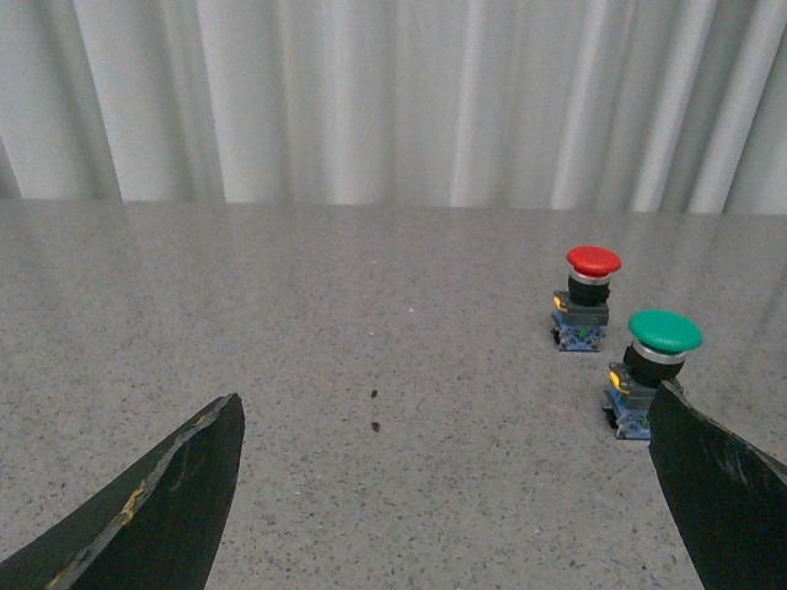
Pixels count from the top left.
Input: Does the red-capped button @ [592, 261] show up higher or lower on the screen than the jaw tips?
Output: higher
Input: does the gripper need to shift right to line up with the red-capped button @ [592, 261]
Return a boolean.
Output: true
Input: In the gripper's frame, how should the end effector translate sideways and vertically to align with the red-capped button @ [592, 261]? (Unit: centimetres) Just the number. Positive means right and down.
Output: 13.5, 8.1
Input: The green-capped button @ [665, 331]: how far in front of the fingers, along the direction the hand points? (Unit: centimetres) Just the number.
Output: 15.0
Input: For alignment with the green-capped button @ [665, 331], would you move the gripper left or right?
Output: right
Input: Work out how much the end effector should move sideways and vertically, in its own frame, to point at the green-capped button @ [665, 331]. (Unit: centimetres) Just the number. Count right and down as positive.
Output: 14.4, 8.1
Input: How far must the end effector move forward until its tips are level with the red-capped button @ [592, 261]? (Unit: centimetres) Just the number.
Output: 24.3
